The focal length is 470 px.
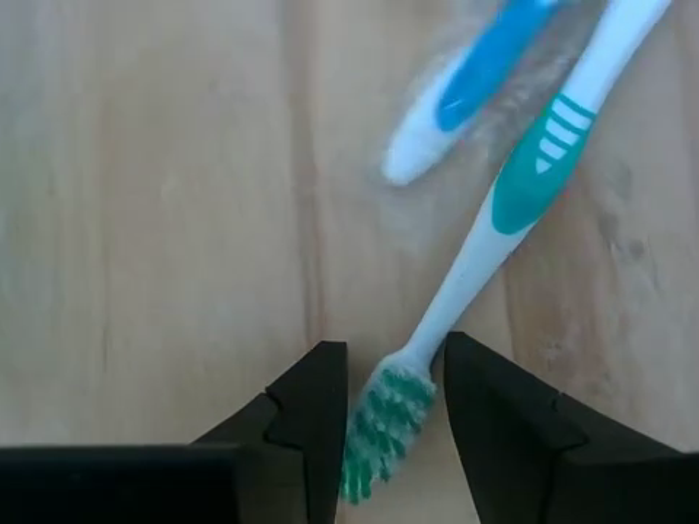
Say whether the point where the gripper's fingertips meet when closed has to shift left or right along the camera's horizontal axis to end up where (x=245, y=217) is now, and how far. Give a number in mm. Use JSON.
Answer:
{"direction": "left", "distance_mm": 35}

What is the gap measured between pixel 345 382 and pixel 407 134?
5.4 centimetres

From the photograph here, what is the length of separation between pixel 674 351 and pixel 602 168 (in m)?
0.044

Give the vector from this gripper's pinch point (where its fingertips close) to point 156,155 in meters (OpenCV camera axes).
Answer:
(-0.056, -0.045, 0.001)

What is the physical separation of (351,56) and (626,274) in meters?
0.080

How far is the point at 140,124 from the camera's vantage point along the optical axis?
110mm

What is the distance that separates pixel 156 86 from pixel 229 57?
0.72 inches

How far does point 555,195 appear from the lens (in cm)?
9.8

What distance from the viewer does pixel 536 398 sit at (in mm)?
73

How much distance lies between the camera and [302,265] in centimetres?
10.8

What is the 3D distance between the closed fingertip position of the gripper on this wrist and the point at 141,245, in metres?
0.064

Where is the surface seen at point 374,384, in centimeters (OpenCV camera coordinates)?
(0.6, 2.7, 10.3)

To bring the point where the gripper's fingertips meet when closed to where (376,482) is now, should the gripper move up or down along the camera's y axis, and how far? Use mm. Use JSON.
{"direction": "down", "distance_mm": 30}

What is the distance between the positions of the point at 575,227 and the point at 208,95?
8.9cm

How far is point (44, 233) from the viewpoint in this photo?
0.110 m

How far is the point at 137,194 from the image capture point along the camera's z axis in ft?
0.360

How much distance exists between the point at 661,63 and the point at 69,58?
0.450 feet

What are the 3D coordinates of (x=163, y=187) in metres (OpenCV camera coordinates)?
(-0.043, -0.017, 0.110)

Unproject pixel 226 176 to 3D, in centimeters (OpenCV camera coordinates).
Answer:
(-2.8, -2.0, 10.9)

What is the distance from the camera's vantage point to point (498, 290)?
0.347ft

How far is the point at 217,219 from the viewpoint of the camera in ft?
0.357

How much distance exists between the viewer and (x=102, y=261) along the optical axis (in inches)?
4.32
